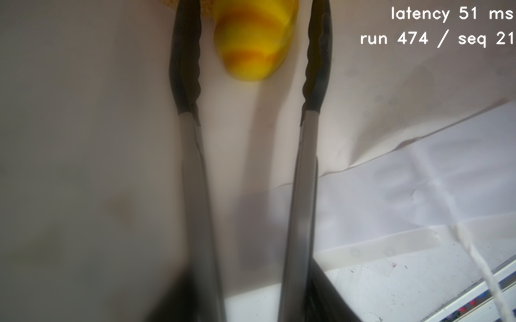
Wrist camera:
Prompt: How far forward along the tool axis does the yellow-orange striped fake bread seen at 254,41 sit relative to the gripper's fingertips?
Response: 118 millimeters

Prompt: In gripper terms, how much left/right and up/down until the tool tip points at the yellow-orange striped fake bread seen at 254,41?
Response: right 3 millimeters / up 101 millimeters

